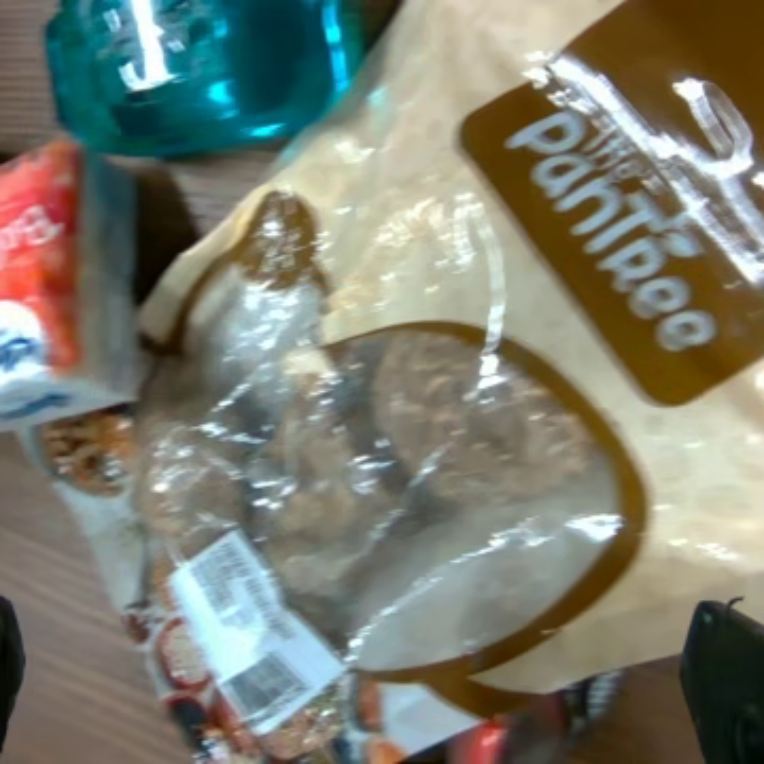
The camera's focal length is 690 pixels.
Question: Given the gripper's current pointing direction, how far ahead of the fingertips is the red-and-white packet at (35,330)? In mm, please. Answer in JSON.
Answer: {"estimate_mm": 88}

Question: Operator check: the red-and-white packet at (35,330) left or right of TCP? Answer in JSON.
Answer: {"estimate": "left"}

